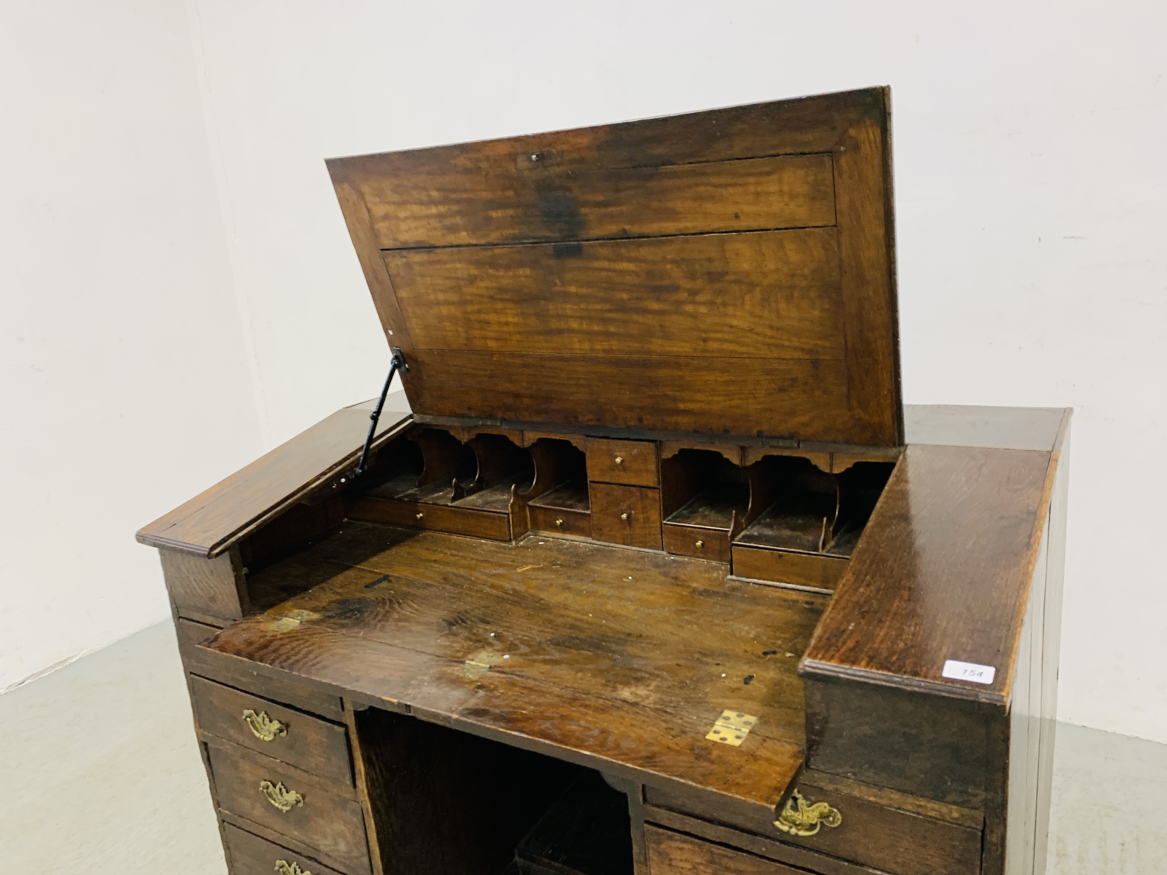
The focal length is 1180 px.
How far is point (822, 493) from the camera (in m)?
1.80
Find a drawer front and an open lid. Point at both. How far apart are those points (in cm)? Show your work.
Drawer front: at (433, 517), depth ~ 194.8 cm
Open lid: at (645, 274), depth ~ 158.4 cm
Offset across the image ~ 48.4 cm
Depth offset = 194.8 - 158.4 = 36.4 cm
Distance = sqrt(offset across the image**2 + depth offset**2) = sqrt(48.4**2 + 36.4**2) = 60.6 cm
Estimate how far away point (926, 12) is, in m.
1.98
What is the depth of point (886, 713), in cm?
121.3
